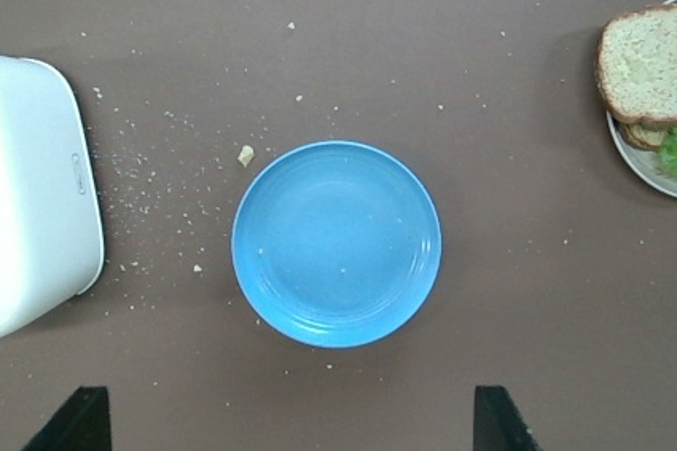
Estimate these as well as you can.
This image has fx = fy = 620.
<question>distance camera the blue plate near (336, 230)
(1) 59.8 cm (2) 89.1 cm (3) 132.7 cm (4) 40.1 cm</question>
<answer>1</answer>
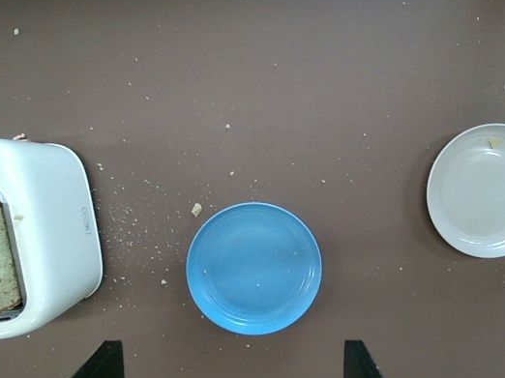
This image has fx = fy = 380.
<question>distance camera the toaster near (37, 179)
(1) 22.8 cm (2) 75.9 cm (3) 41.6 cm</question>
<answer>3</answer>
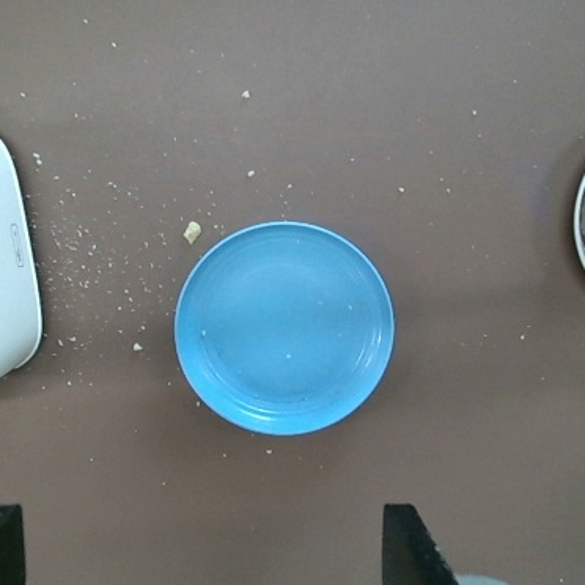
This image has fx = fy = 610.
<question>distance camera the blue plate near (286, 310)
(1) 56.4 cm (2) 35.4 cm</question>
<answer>1</answer>
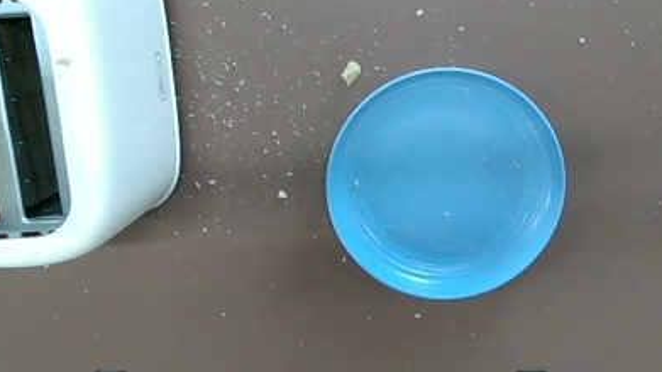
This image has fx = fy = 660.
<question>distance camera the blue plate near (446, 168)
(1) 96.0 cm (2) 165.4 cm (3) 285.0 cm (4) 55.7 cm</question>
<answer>4</answer>
